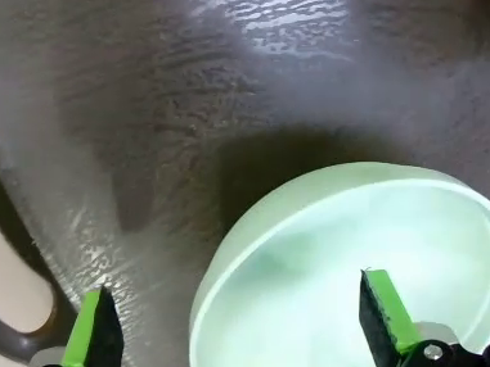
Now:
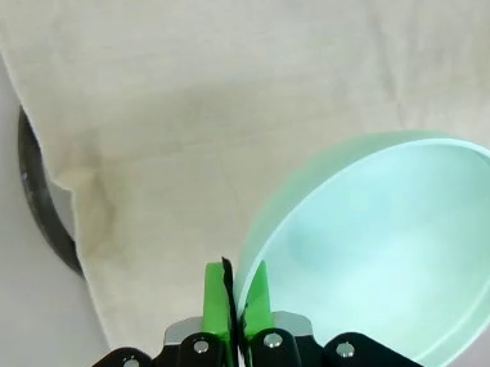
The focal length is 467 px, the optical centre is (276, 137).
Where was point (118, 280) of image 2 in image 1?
hidden
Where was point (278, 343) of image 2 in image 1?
on the gripper
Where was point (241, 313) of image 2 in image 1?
on the gripper
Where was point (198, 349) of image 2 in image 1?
on the gripper
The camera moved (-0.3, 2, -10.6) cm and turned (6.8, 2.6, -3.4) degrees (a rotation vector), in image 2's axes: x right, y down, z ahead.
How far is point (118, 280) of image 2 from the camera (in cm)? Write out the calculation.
Same point in image 1: hidden, so can't triangulate
Depth by eye ≈ 25.8 cm
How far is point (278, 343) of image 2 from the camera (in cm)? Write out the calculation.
Same point in image 1: it moves with the camera, so can't triangulate
Depth by eye ≈ 10.1 cm
